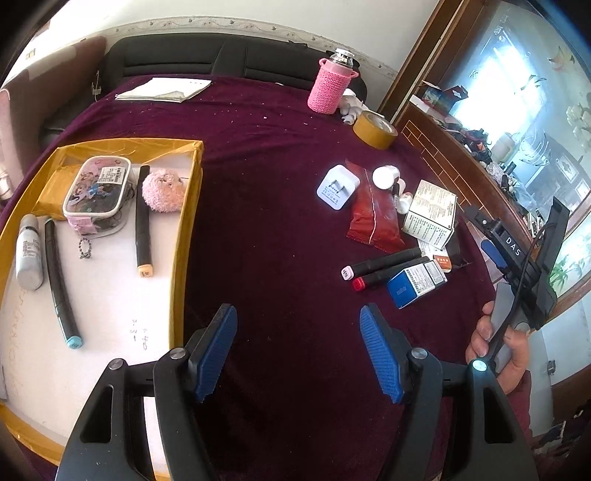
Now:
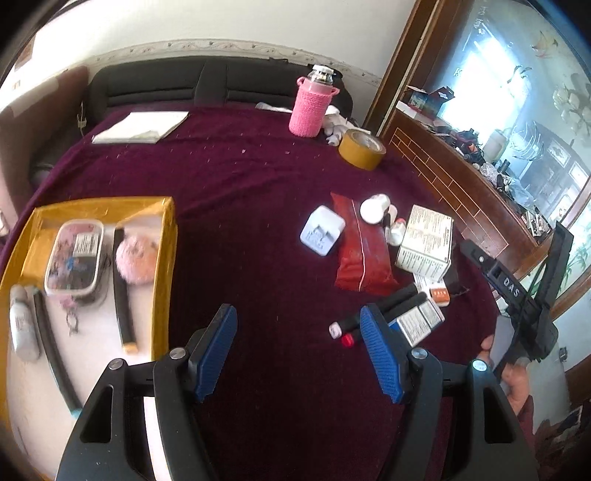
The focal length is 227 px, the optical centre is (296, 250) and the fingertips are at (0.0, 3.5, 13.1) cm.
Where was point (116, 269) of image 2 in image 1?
[141, 197]
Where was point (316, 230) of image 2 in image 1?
[333, 184]
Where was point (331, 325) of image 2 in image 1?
[344, 268]
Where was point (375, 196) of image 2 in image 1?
[387, 166]
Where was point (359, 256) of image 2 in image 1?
[371, 213]
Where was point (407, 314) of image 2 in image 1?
[414, 267]
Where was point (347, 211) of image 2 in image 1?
[360, 175]
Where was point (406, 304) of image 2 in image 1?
[412, 262]
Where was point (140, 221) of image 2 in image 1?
[167, 161]
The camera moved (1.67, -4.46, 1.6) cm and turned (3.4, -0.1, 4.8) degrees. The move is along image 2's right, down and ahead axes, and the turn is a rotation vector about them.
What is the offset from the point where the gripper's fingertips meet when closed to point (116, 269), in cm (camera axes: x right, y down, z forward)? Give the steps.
Same point in image 1: (141, 197)
Lens distortion: too large to triangulate
Depth: about 16.6 cm
Right of the camera: about -17.2 cm
Down from the camera: about 1.8 cm
From the fingertips = (right, down, depth) - fingertips = (-17.2, 1.8, 16.6) - (0.0, 3.5, 13.1) = (-17.2, -1.7, 3.5) cm
Would the fingertips close on that exact spot? no
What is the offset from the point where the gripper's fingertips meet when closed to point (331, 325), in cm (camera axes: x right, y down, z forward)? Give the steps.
Same point in image 1: (344, 268)
Lens distortion: small
Corrected for the turn = (344, 268) rotated by (-3.4, 0.1, -4.8) degrees = (347, 277)
Parallax in y = 277 - 325 = -48 px
Pixels from centre = 277 - 250 = 27 px
Depth = (focal length * move down - pixels from centre * move ahead) / parallax = (227 * (-4.46) - 27 * 1.6) / (-48) = (-1012.42 - 43.2) / (-48) = -1055.62 / (-48) = 22.0 cm
Right of the camera: about 3.6 cm
Down from the camera: about 7.5 cm
From the fingertips = (right, down, depth) - fingertips = (3.6, 7.5, 22.0) - (0.0, 3.5, 13.1) = (3.6, 4.0, 8.9) cm
Would the fingertips close on that exact spot? no
